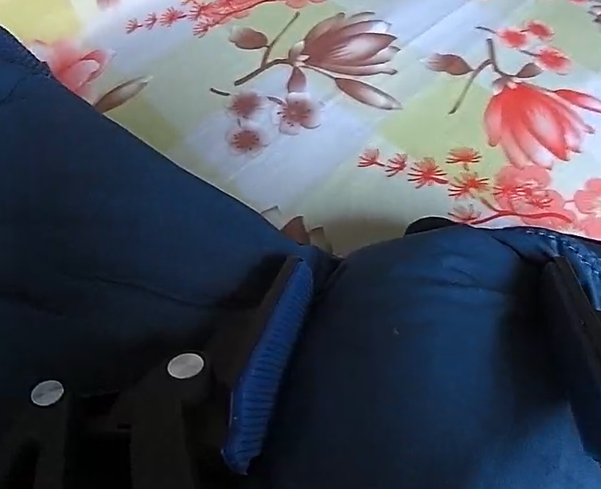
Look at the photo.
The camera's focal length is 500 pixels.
The distance between the lens and point (259,122) is 206mm.
Of point (310,328) and point (528,118), the more remote from the camera is point (528,118).
Looking through the camera, point (498,264) is about 117mm away.
The Euclidean distance from point (27,290) to point (302,165) measures 114mm.
From the lens, point (584,44) is about 223mm away.
Measured from the camera, the closer of point (27,290) and point (302,165) is point (27,290).
In the real scene, point (310,328) and point (528,118) are separated by 149mm, point to point.
Point (584,44) and point (259,122) sit about 182mm from each other.
